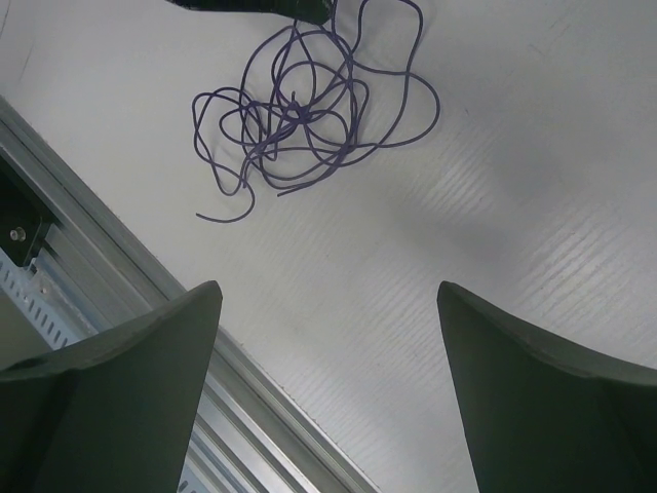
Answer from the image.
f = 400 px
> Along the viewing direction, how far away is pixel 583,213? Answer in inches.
approximately 8.2 in
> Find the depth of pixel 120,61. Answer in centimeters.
approximately 31.0 cm
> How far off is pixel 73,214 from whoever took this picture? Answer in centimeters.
approximately 35.7 cm
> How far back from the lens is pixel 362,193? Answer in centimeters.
approximately 25.1 cm
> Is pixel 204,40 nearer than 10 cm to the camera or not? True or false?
false
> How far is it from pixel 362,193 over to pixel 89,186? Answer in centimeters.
approximately 24.7 cm
